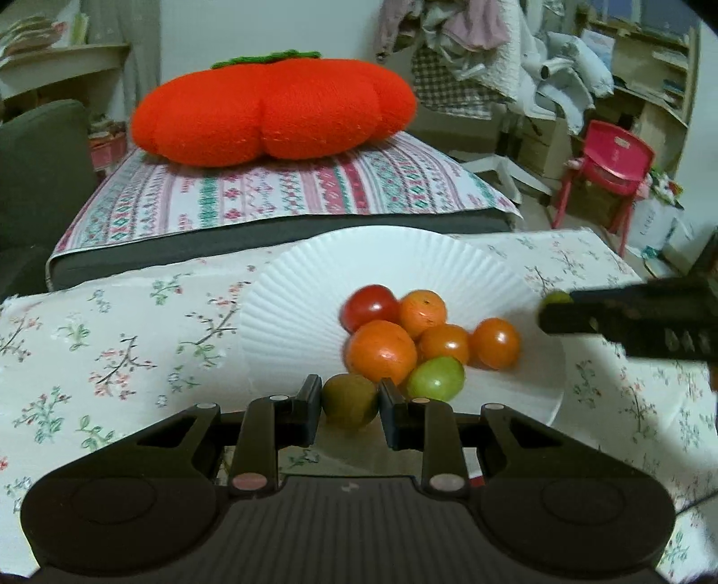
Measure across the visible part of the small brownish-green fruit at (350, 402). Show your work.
Actual span ~ 2.5 cm
Edge pixels: (350, 373), (350, 429)
Span in the image = 429 - 373 = 56 px
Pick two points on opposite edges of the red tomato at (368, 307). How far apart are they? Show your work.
Actual span ~ 4.0 cm
Edge pixels: (339, 315), (397, 300)
Span in the image = sqrt((397 - 339)**2 + (315 - 300)**2) = 60 px
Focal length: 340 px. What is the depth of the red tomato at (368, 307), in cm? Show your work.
Distance from the camera = focal length * actual span / span in the image = 340 * 4.0 / 60 = 22.7 cm
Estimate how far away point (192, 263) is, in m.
0.269
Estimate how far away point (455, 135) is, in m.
1.780
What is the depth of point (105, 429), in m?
0.162
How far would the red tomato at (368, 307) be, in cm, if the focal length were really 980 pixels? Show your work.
Distance from the camera = focal length * actual span / span in the image = 980 * 4.0 / 60 = 65.3 cm
